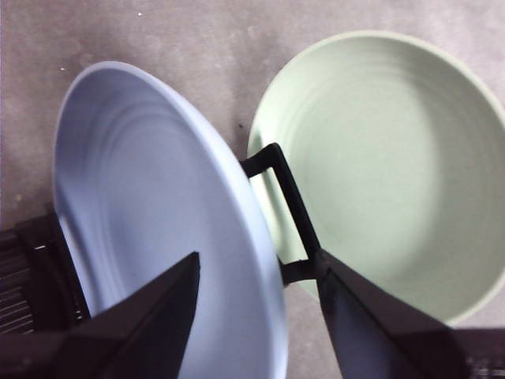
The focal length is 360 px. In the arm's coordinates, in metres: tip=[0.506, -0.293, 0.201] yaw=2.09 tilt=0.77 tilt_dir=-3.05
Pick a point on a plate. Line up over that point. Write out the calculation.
Plate: at (151, 189)
Where the gripper would land: (258, 262)
Offset right in the image ≈ -0.034 m
Offset up in the image ≈ 0.048 m
Image right, in the arm's axes = (cos(yaw), sin(yaw)) = (cos(2.09), sin(2.09)) = (-0.496, 0.868)
Image up, in the arm's axes = (-sin(yaw), cos(yaw)) = (-0.868, -0.496)
Move = offset right × image right + offset up × image up = -0.034 × (-0.496, 0.868) + 0.048 × (-0.868, -0.496) = (-0.025, -0.053) m
Target = tip + move = (0.506, -0.293) + (-0.025, -0.053) = (0.481, -0.346) m
Distance to move = √((-0.025)² + (-0.053)²) = 0.059 m
Already lined up (within 0.02 m)? 0.059 ≥ 0.02, so no
